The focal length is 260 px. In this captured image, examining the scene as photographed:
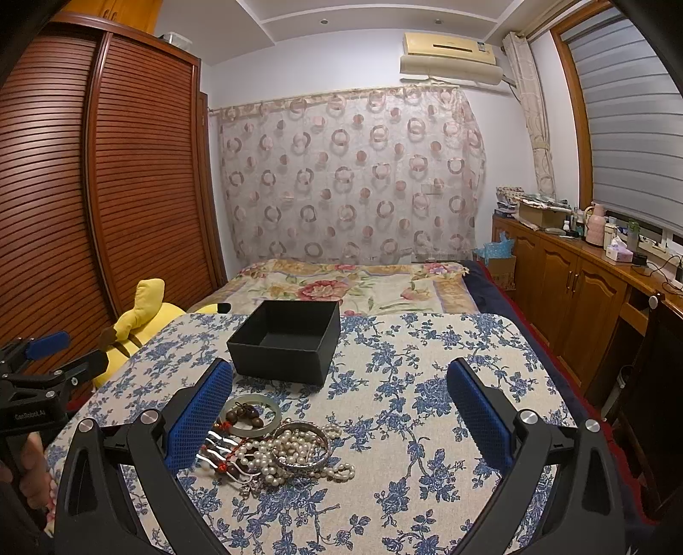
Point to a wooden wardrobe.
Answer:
[107, 192]

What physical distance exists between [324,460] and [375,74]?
2.462 metres

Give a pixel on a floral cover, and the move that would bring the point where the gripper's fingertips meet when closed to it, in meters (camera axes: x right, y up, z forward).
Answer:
[354,286], offset (0.073, 0.045, 1.199)

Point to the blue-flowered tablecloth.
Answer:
(405, 406)

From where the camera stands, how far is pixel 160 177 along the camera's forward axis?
0.926 m

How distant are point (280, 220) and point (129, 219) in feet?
4.994

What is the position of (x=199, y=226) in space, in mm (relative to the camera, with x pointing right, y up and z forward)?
(-781, 339, 1286)

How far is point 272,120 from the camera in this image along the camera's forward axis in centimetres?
189.4

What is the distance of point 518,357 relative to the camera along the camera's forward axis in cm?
30.9

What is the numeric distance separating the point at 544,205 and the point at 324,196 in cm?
169.4

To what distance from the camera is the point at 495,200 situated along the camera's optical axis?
1944mm

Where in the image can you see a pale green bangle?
(251, 415)

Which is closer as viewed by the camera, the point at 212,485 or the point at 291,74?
the point at 212,485

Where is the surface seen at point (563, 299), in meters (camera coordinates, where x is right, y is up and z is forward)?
(1.243, -0.062, 1.071)

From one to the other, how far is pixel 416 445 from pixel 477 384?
189 millimetres

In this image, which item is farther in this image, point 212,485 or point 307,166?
point 307,166

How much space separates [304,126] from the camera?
6.236 feet

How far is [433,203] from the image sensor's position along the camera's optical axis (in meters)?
2.015

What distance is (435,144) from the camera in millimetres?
1821

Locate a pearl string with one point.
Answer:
[293, 445]

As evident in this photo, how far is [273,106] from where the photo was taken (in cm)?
184.3
